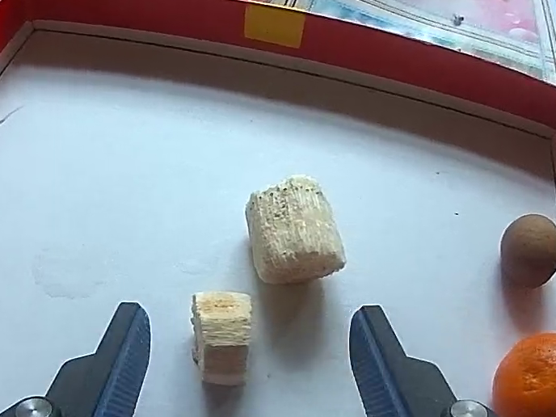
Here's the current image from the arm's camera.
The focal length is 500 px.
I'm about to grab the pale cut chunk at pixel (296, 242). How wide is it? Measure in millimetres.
around 25 millimetres

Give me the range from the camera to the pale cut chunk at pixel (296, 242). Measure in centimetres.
around 13.5 centimetres

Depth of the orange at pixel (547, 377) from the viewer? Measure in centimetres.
around 11.5 centimetres

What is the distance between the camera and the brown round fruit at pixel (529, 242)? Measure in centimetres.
around 14.8 centimetres

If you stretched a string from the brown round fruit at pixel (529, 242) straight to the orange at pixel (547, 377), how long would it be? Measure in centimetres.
around 4.9 centimetres

